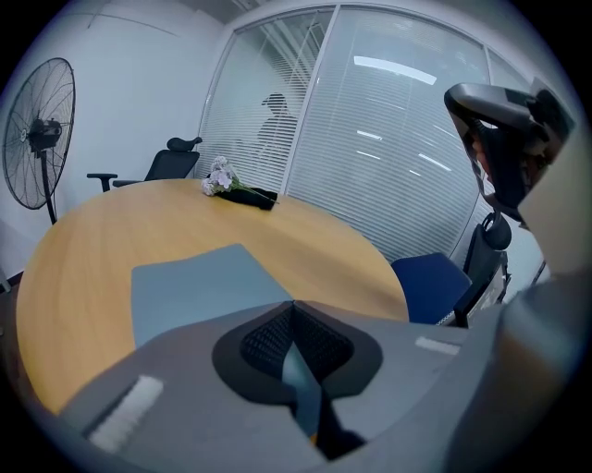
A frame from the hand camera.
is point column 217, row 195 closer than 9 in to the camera Nope
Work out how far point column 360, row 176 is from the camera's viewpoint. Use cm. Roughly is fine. It's about 67 cm away.
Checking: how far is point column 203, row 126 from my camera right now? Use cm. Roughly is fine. Looks like 103 cm.
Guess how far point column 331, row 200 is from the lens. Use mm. 771 mm, roughly.
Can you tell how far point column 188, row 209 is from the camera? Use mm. Point column 188, row 209 sits about 317 mm away.
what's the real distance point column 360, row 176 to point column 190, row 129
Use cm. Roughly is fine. I get 156 cm.
